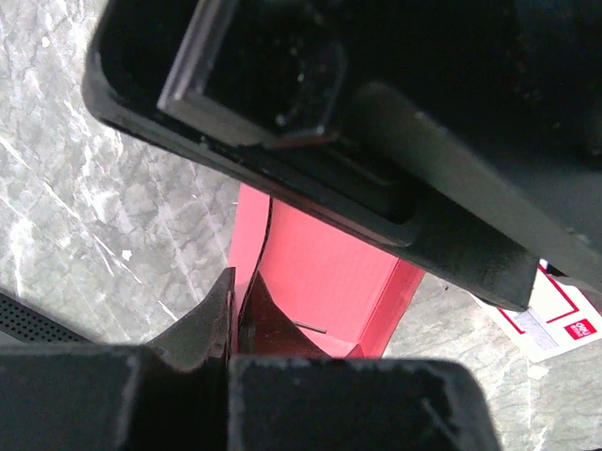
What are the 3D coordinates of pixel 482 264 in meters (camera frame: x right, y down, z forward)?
(0.036, 0.008, 0.085)

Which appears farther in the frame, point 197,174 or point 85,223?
point 85,223

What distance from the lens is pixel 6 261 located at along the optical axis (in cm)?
26.4

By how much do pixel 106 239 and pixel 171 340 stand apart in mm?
184

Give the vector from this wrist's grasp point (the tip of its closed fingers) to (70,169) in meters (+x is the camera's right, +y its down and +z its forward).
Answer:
(-0.109, -0.050, 0.068)

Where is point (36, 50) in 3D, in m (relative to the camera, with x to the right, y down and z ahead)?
(-0.128, -0.085, 0.184)

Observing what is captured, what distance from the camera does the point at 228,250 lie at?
8.96 inches

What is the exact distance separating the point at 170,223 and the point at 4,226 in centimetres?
12.4

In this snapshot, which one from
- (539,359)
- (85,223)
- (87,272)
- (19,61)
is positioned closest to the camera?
(19,61)

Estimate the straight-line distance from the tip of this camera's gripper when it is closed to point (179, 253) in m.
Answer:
0.10

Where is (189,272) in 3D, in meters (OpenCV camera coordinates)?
(-0.067, 0.028, 0.240)

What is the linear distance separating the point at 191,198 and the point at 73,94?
0.08 metres

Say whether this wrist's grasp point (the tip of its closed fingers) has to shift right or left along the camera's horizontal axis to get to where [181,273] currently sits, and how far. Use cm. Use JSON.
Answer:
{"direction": "left", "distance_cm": 5.2}

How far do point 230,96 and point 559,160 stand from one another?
3.9 centimetres

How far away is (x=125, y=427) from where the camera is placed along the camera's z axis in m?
0.03

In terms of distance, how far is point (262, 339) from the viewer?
3.22 inches

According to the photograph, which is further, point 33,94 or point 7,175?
point 7,175

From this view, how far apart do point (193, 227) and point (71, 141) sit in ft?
0.26

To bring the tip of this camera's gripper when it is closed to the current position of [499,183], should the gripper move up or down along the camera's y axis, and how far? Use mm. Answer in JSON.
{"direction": "up", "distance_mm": 23}

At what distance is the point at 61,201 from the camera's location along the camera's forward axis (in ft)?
0.75

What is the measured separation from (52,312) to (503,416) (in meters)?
0.31

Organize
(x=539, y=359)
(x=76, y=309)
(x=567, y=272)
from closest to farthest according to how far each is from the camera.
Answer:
1. (x=567, y=272)
2. (x=539, y=359)
3. (x=76, y=309)

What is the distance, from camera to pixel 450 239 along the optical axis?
7.8cm

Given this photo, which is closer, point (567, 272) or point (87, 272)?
point (567, 272)

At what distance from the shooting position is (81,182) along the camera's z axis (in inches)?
8.64

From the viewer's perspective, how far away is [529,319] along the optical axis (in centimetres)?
19.9

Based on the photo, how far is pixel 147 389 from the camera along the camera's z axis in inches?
1.36
